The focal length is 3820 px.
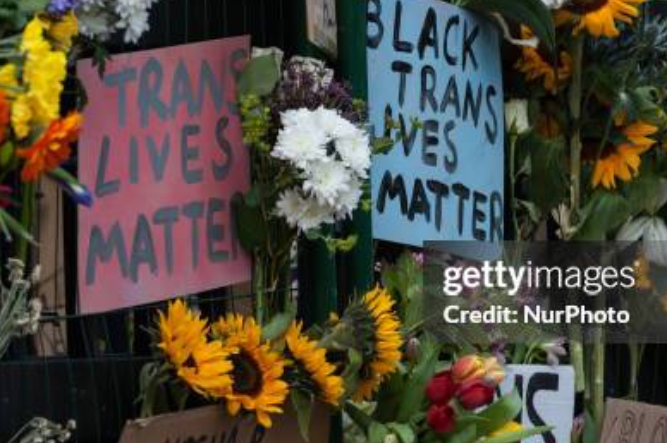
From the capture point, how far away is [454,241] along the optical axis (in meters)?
9.84

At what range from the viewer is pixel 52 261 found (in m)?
8.60

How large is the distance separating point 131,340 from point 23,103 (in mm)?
2208

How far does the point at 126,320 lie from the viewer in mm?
8753

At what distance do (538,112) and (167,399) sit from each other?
2261 millimetres

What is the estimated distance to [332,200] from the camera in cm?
838

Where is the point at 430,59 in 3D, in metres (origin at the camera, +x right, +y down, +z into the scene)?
(0.25, -0.42, 9.77)

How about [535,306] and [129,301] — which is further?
[535,306]

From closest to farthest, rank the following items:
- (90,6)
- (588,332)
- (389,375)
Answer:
(90,6)
(389,375)
(588,332)

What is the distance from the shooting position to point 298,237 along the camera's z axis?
9.02 m

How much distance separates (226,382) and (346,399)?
695 millimetres

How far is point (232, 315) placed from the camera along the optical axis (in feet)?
28.1

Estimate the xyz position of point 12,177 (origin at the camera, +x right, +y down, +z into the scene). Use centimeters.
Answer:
(-70, -10, 828)

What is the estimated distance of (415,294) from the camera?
9339mm

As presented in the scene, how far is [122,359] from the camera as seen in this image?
8652mm

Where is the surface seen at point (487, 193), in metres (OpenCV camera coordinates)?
(0.41, -0.08, 10.11)

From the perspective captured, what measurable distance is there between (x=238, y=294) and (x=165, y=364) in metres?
0.71

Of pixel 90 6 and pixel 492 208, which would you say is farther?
pixel 492 208

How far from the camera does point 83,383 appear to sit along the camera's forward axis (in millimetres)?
8590

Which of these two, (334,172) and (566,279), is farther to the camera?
(566,279)

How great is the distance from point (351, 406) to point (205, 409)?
0.62m

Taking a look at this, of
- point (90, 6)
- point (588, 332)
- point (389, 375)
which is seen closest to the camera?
point (90, 6)

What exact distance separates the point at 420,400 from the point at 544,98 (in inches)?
70.2
